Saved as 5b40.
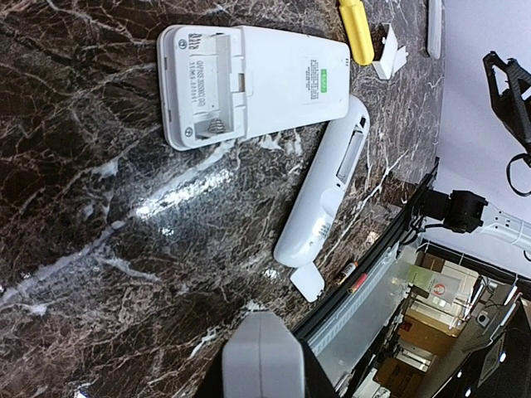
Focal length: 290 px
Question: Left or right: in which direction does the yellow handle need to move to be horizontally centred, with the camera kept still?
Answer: Left.

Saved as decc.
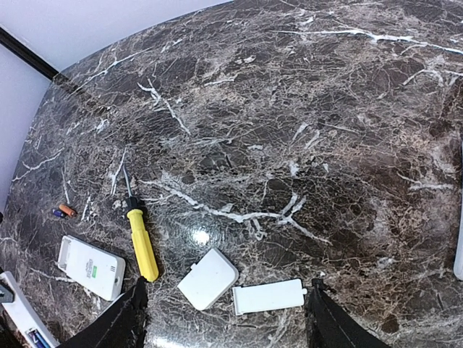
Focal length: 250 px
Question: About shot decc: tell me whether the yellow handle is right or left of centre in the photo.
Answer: Left.

